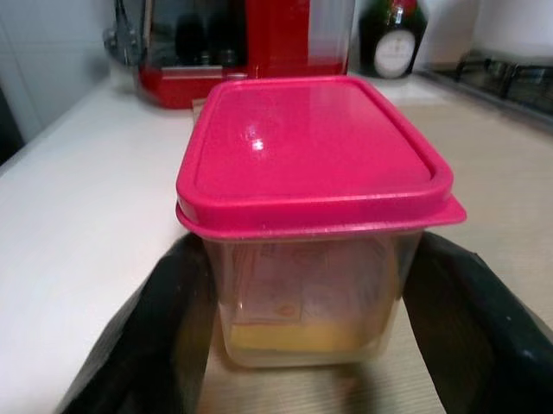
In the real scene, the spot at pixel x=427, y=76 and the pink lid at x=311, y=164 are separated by 52.4 centimetres, point to point.
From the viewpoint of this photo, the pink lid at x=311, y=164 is 9.0 centimetres away.
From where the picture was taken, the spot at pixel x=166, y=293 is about 7.0 centimetres away.
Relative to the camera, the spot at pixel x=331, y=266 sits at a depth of 9.2 centimetres.
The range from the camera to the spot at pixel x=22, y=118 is 57.0 centimetres.
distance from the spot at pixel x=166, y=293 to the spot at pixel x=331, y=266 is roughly 4.2 centimetres
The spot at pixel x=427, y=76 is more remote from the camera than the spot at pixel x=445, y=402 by 45.5 centimetres.
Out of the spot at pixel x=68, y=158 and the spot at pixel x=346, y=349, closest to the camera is the spot at pixel x=346, y=349.
